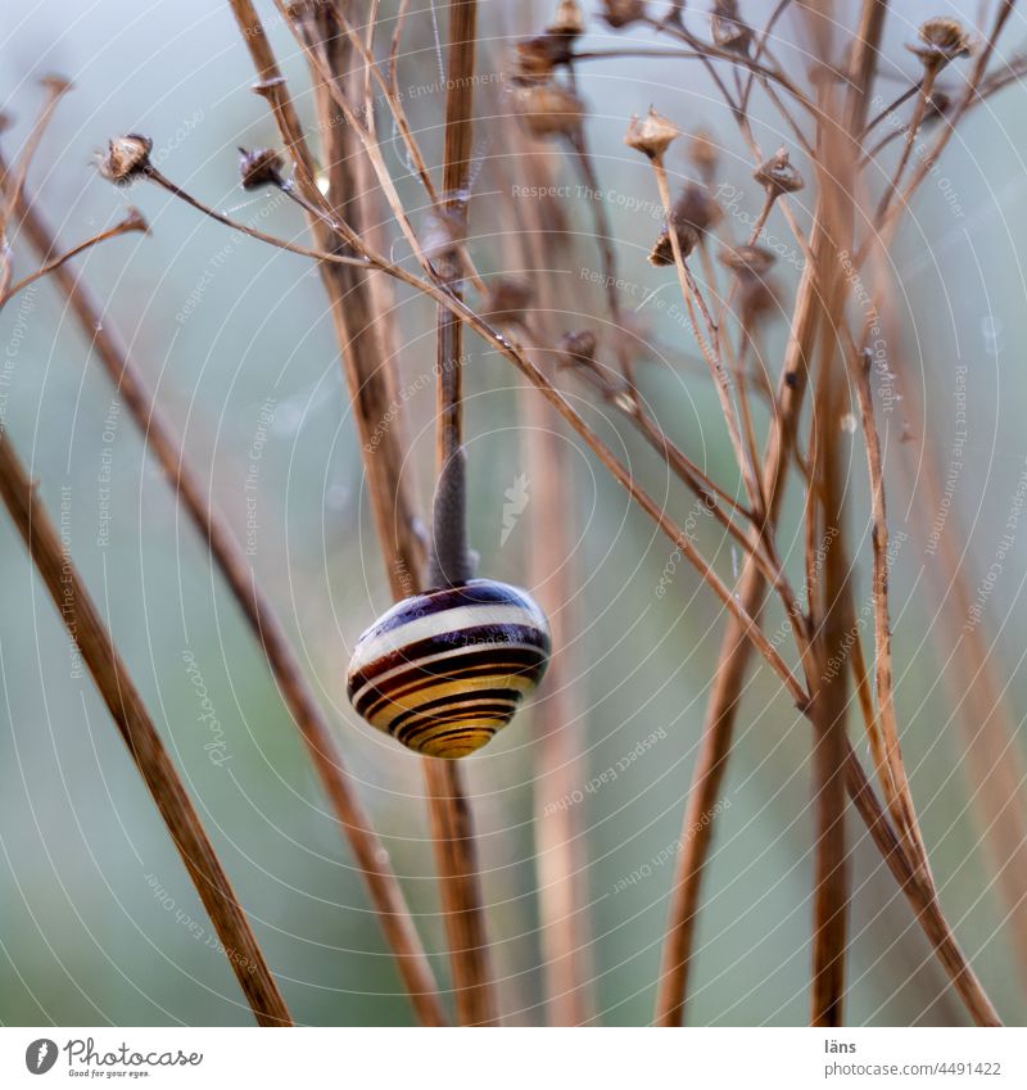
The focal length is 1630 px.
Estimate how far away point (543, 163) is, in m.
0.19
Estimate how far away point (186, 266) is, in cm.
19.2
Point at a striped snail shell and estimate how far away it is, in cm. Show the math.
Position in the image: (449, 666)
Endpoints: (360, 713), (544, 615)
Size in pixels = √((544 − 360)² + (713 − 615)²) = 208 px
True size ≈ 2.1 cm
Depth = focal length × true size / size in pixels = 1630 × 2.1 / 208 = 16.5 cm
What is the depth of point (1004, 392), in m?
0.19
